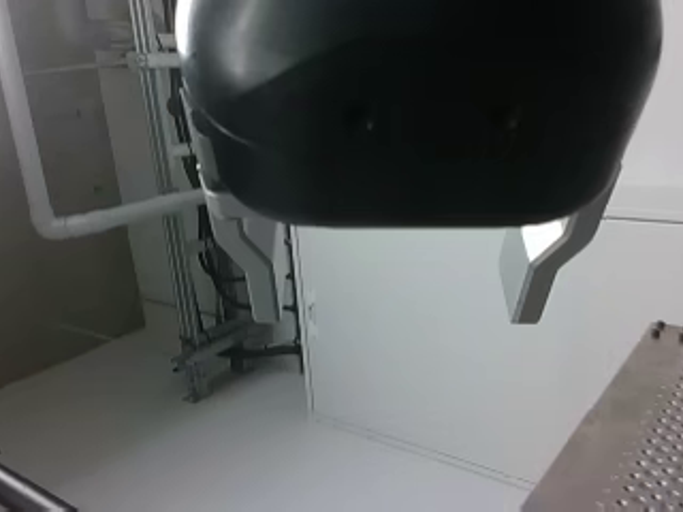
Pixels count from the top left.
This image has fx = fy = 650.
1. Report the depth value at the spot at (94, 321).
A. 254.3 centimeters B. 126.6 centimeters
A. 254.3 centimeters
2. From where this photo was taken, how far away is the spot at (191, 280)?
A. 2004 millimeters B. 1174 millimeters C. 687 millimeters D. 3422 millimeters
A. 2004 millimeters
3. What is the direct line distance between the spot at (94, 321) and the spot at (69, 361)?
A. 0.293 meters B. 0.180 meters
B. 0.180 meters
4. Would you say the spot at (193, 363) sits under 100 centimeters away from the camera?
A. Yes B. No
B. No
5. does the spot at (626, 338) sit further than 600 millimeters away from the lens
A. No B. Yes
B. Yes
